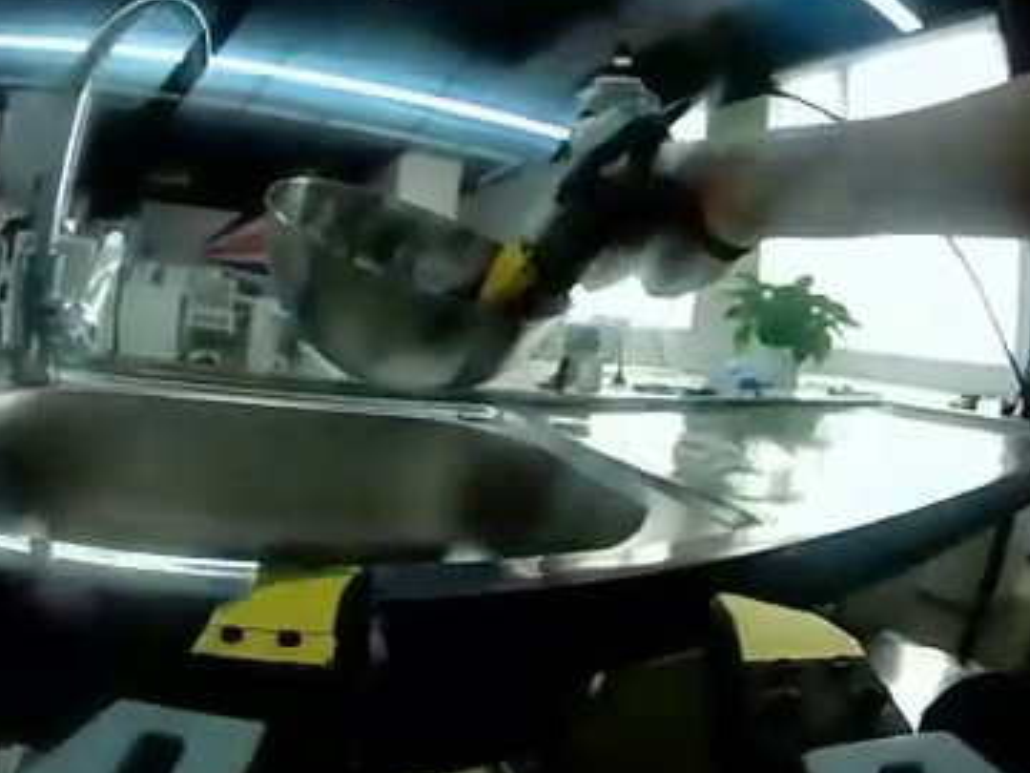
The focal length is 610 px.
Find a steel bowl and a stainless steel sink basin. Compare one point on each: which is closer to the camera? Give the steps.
Steel bowl: pixel (376, 276), depth ≈ 31.7 cm
Stainless steel sink basin: pixel (121, 470), depth ≈ 39.6 cm
Compare the depths: 31.7 < 39.6
Closer: steel bowl
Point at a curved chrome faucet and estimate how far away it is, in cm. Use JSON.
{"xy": [52, 322], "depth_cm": 36.8}
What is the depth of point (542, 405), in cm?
61.8
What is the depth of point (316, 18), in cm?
297.5
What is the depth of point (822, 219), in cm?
34.0
